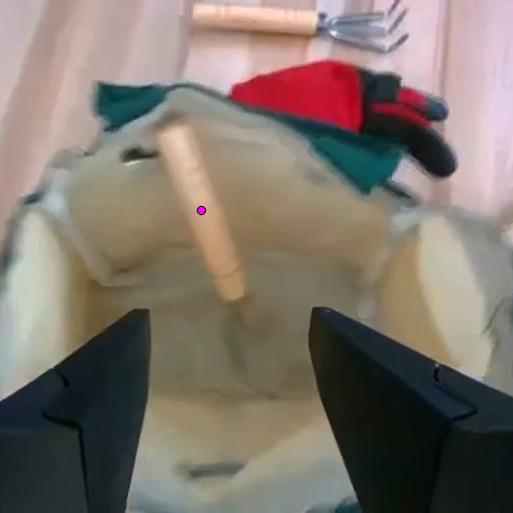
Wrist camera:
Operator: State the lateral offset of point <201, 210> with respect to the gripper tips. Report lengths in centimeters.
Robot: Left by 1 cm.
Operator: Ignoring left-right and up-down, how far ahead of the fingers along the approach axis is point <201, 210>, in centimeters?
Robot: 9 cm.
